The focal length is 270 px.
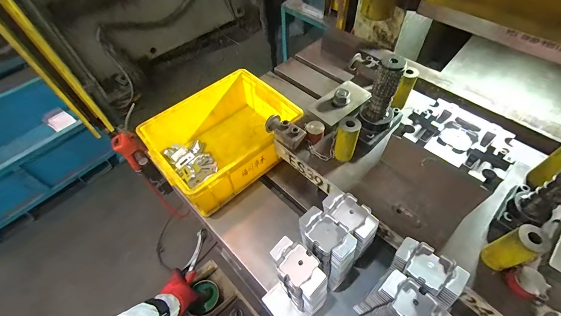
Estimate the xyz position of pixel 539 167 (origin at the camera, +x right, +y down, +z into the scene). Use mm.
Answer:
(493, 18, 516)

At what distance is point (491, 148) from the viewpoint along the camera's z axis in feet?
1.484

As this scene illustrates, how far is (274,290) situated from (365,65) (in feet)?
1.941

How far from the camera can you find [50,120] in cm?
185.8

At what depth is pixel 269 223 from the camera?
65.3 centimetres

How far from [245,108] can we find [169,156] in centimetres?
27.7

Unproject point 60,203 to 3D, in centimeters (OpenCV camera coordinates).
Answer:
(-151.0, 31.1, 185.8)

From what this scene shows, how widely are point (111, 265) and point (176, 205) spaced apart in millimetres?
545

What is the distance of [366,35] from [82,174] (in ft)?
6.470

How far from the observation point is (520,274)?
1.335ft

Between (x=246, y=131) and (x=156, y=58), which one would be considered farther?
(x=156, y=58)

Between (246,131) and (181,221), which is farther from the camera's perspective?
(181,221)

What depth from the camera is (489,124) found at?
48.6cm

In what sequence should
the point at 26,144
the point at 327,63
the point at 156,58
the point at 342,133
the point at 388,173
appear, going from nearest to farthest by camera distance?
1. the point at 342,133
2. the point at 388,173
3. the point at 327,63
4. the point at 26,144
5. the point at 156,58

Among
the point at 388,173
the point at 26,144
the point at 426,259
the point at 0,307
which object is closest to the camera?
the point at 426,259

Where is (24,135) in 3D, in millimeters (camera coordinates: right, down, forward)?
(-1897, -166, 2011)

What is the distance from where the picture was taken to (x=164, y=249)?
5.523 ft

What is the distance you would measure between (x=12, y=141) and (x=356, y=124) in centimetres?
261.8

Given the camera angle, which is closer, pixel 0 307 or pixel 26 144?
pixel 0 307

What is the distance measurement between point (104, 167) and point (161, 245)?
28.56 inches

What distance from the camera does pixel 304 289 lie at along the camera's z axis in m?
0.389

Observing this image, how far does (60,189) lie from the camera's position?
1.814 meters

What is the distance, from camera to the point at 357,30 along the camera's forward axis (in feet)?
3.230
